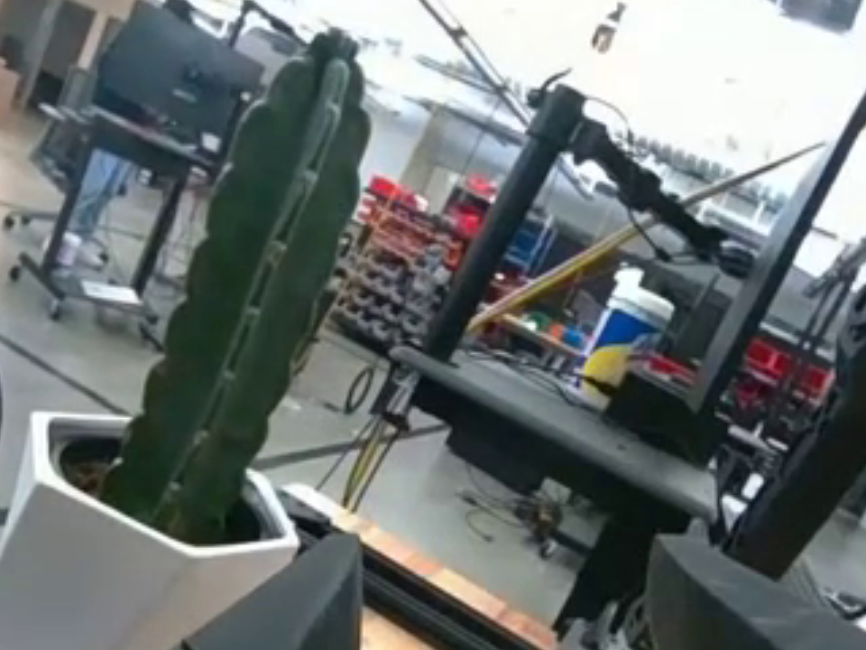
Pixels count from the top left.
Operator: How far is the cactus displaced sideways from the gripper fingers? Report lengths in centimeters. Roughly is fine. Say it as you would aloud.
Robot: Nine centimetres to the left.
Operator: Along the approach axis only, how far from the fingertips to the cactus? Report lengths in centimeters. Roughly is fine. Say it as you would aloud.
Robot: Twenty-nine centimetres.
